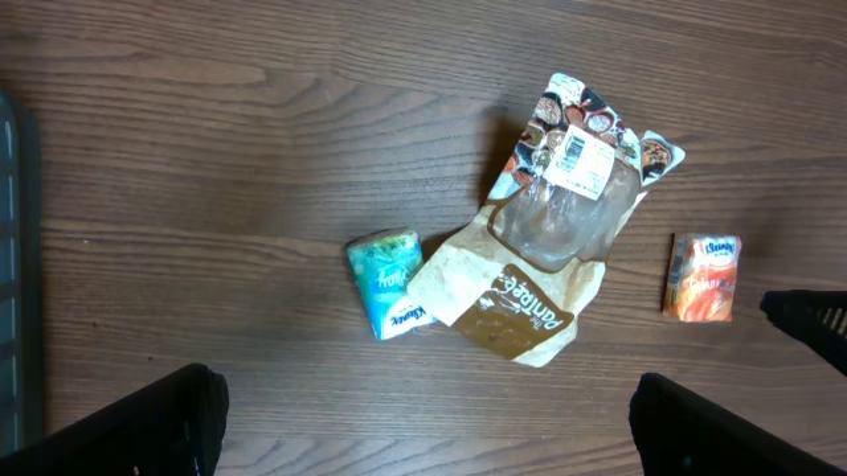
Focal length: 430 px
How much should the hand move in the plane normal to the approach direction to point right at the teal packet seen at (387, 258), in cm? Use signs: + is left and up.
(2.8, -7.6)
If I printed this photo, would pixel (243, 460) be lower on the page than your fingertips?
yes
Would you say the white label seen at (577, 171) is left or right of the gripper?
right
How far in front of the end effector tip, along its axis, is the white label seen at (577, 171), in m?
0.216
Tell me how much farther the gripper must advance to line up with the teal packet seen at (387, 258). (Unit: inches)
7.9
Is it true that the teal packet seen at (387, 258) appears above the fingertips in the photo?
yes
